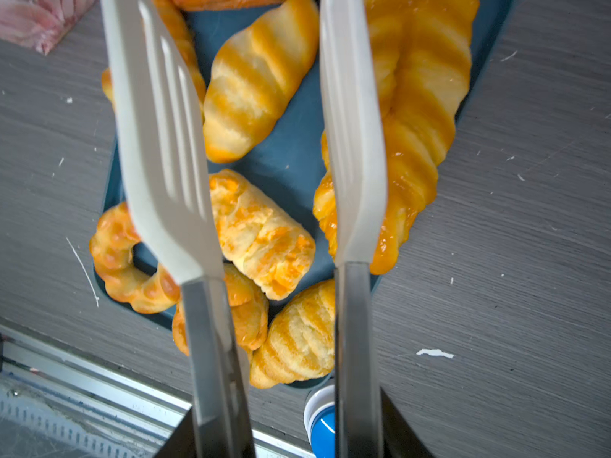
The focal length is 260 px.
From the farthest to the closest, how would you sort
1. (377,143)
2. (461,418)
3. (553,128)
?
(461,418) > (553,128) > (377,143)

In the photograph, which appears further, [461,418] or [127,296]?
[461,418]

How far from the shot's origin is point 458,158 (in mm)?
224

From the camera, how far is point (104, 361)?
29.7 cm

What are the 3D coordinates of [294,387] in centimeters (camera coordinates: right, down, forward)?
(-1.2, 15.7, 26.9)

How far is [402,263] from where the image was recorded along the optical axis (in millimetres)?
244

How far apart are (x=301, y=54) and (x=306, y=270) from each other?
0.505ft

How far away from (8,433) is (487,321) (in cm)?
60.4

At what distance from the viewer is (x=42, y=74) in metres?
0.24

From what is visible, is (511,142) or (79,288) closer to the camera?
(511,142)

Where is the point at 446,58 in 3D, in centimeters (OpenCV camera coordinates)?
(9.3, -10.6, 17.6)

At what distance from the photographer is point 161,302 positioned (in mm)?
240

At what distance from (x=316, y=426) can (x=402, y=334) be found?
0.12 meters

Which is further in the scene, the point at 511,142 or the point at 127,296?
the point at 127,296

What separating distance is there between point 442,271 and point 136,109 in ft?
0.84

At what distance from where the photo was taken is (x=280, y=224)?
0.20m

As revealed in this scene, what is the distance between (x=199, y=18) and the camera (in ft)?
0.70

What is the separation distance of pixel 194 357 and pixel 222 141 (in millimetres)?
174

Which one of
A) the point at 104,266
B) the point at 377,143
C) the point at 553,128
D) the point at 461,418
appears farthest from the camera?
the point at 461,418

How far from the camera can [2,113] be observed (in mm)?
246

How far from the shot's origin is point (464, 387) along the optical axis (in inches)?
10.34

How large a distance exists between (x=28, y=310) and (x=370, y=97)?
0.43 meters

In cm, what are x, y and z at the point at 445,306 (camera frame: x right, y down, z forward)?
(13.2, 6.9, 24.9)
